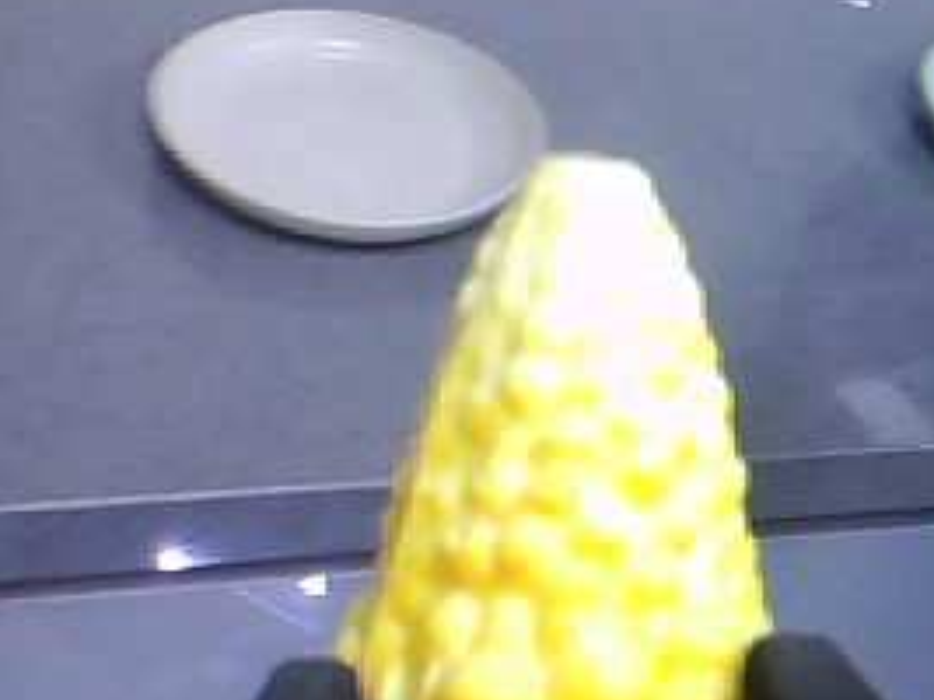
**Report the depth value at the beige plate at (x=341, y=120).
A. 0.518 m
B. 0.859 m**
B.

